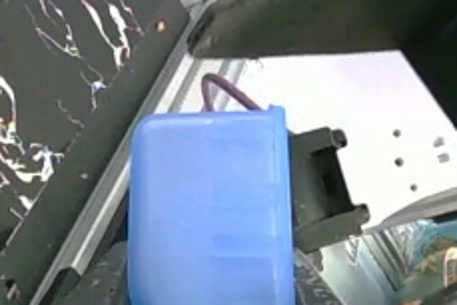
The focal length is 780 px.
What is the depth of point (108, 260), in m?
0.130
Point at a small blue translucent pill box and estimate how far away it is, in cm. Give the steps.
Location: (210, 210)
Edge pixels: (128, 268), (291, 261)
Size in the image = √((291 − 128)² + (268 − 261)²) = 163 px
Physical size ≈ 2.2 cm
Distance from the camera = focal length × physical size / size in the image = 780 × 2.2 / 163 = 10.5 cm
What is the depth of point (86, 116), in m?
0.531
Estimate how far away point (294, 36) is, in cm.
18.7
